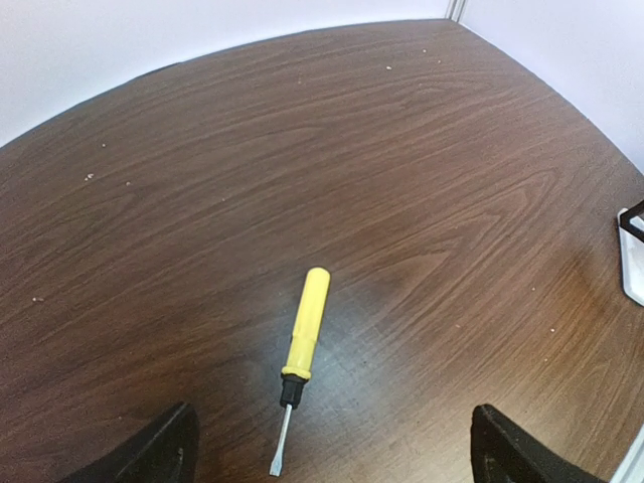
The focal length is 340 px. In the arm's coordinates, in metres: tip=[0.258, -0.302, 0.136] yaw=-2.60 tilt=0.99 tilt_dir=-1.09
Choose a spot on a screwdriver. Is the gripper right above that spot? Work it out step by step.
Screwdriver: at (296, 372)
Where the gripper would land: (315, 435)
Error right in the picture ≈ -0.014 m
Error up in the picture ≈ 0.039 m
Picture right, in the arm's axes = (cos(yaw), sin(yaw)) = (cos(-2.60), sin(-2.60)) = (-0.857, -0.516)
Picture up, in the arm's axes = (-sin(yaw), cos(yaw)) = (0.516, -0.857)
Move = error right * picture right + error up * picture up = -0.014 * (-0.857, -0.516) + 0.039 * (0.516, -0.857) = (0.032, -0.026) m
Goal = tip + move = (0.258, -0.302) + (0.032, -0.026) = (0.290, -0.328) m
Distance to move = sqrt(0.032^2 + (-0.026)^2) = 0.041 m
Lined up (within 0.02 m)? 0.041 >= 0.02, so no
